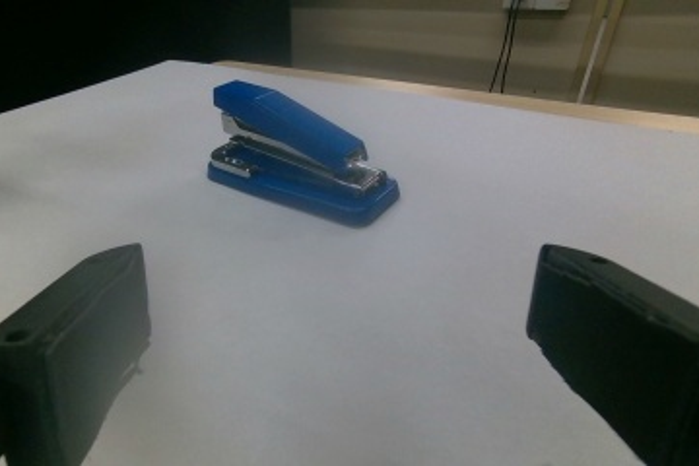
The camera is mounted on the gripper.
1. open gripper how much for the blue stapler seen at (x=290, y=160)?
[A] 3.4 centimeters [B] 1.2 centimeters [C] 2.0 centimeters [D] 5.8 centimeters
D
